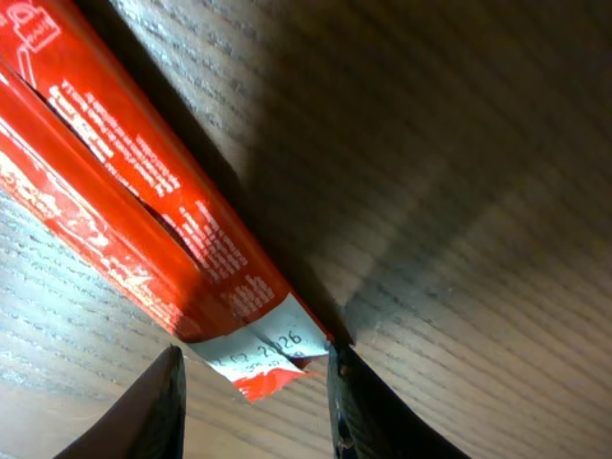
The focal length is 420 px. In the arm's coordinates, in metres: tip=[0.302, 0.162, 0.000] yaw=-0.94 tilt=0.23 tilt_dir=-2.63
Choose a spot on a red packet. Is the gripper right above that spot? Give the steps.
Red packet: pixel (102, 172)
Where the gripper would land: (247, 357)
Offset right in the image ≈ -0.024 m
Offset up in the image ≈ 0.051 m
Image right, in the arm's axes = (cos(yaw), sin(yaw)) = (cos(-0.94), sin(-0.94)) = (0.590, -0.808)
Image up, in the arm's axes = (-sin(yaw), cos(yaw)) = (0.808, 0.590)
Move = offset right · image right + offset up · image up = -0.024 · (0.590, -0.808) + 0.051 · (0.808, 0.590) = (0.027, 0.049) m
Goal = tip + move = (0.302, 0.162) + (0.027, 0.049) = (0.329, 0.211) m
Length of the move = √(0.027² + 0.049²) = 0.056 m
Lined up (within 0.02 m)? 0.056 ≥ 0.02, so no
